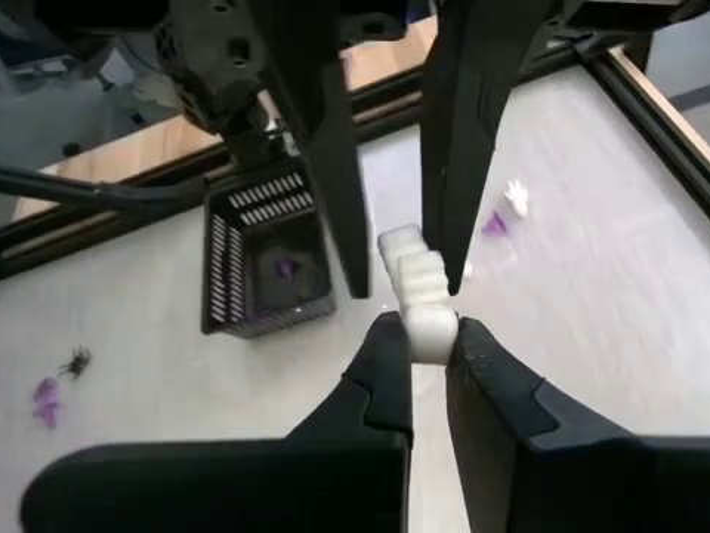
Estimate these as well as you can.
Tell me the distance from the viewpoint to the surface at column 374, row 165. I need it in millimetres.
511 millimetres

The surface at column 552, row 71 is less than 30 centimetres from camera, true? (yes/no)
No

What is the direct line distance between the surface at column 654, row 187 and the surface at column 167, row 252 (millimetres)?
482 millimetres

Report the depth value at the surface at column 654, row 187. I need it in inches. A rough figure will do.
15 inches

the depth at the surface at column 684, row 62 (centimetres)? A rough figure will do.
150 centimetres

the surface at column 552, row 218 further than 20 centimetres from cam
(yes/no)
Yes

